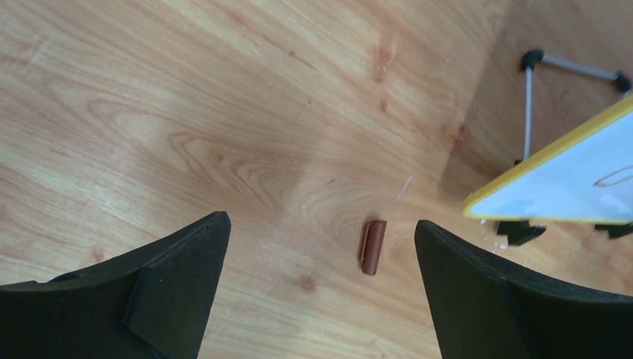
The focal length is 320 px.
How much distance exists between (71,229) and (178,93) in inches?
3.79

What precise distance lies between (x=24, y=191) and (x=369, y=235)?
0.21 metres

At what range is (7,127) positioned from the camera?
0.16 m

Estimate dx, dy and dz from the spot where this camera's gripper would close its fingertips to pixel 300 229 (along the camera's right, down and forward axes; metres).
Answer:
(-0.015, 0.015, 0.077)

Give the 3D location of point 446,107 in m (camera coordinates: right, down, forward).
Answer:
(0.100, -0.061, 0.259)

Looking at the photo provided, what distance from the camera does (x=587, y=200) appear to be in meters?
0.24

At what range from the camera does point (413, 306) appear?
273 millimetres

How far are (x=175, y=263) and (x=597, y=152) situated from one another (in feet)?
0.72

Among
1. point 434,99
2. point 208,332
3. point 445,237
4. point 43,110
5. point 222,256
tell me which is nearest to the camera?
point 445,237

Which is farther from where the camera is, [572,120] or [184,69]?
[572,120]

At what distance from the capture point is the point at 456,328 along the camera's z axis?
0.10 meters

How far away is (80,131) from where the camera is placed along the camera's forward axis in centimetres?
17.3

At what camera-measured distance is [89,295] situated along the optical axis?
0.200ft

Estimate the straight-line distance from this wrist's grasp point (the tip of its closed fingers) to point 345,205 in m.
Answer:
0.09

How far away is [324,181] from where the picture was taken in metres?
0.23

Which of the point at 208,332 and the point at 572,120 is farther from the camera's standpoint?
the point at 572,120

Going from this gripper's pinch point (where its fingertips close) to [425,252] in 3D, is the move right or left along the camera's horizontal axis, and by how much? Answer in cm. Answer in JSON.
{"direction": "right", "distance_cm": 4.3}

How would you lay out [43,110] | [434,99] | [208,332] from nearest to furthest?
[43,110] < [208,332] < [434,99]

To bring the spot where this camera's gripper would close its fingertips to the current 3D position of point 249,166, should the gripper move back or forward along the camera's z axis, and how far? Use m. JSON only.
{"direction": "forward", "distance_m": 0.059}

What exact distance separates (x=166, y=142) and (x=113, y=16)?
7.1 cm

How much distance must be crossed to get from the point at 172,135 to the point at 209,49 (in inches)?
2.19

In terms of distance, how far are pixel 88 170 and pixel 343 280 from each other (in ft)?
0.59

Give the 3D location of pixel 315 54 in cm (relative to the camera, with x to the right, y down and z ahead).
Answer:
(-0.5, -8.5, 21.5)

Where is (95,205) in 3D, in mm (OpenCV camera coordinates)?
(-128, 13, 179)

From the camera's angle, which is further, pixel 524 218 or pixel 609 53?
pixel 609 53

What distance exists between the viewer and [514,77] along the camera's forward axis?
0.28m

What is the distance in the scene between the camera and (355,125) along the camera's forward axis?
23.2 cm
